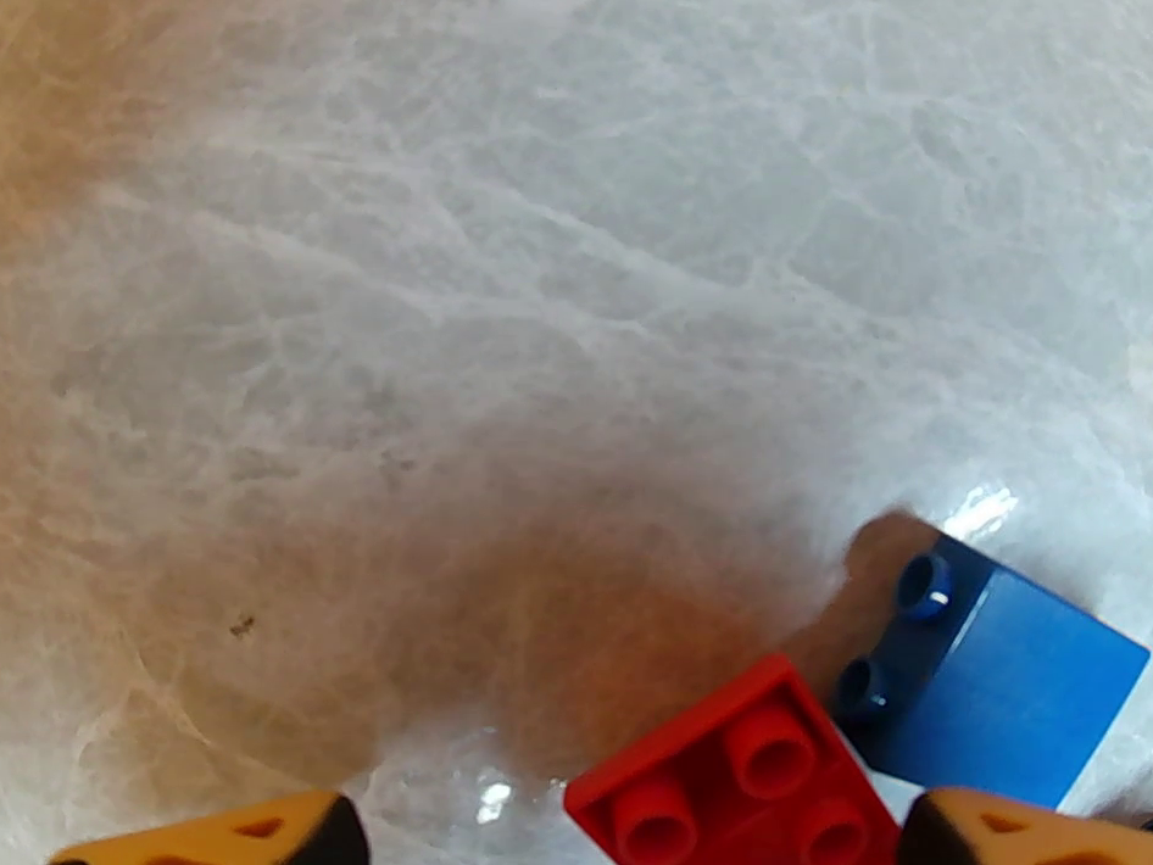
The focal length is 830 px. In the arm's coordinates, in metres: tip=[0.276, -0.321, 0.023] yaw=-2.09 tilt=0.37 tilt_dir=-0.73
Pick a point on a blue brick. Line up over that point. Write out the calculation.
Blue brick: at (992, 677)
Where the gripper would land: (567, 784)
Offset right in the picture ≈ 0.054 m
Offset up in the picture ≈ 0.012 m
Picture right, in the arm's axes = (cos(yaw), sin(yaw)) = (cos(-2.09), sin(-2.09)) = (-0.496, -0.868)
Picture up, in the arm's axes = (-sin(yaw), cos(yaw)) = (0.868, -0.496)
Move = offset right · picture right + offset up · picture up = 0.054 · (-0.496, -0.868) + 0.012 · (0.868, -0.496) = (-0.016, -0.053) m
New position = tip + move = (0.276, -0.321) + (-0.016, -0.053) = (0.260, -0.374) m
Distance to move = √((-0.016)² + (-0.053)²) = 0.055 m
Already lined up (within 0.02 m)? 0.055 ≥ 0.02, so no
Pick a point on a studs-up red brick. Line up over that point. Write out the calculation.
Studs-up red brick: at (763, 840)
Where the gripper would land: (567, 784)
Offset right in the picture ≈ 0.024 m
Offset up in the picture ≈ -0.008 m
Picture right, in the arm's axes = (cos(yaw), sin(yaw)) = (cos(-2.09), sin(-2.09)) = (-0.496, -0.868)
Picture up, in the arm's axes = (-sin(yaw), cos(yaw)) = (0.868, -0.496)
Move = offset right · picture right + offset up · picture up = 0.024 · (-0.496, -0.868) + (-0.008) · (0.868, -0.496) = (-0.019, -0.017) m
New position = tip + move = (0.276, -0.321) + (-0.019, -0.017) = (0.257, -0.338) m
Distance to move = √((-0.019)² + (-0.017)²) = 0.025 m
Already lined up (within 0.02 m)? 0.025 ≥ 0.02, so no
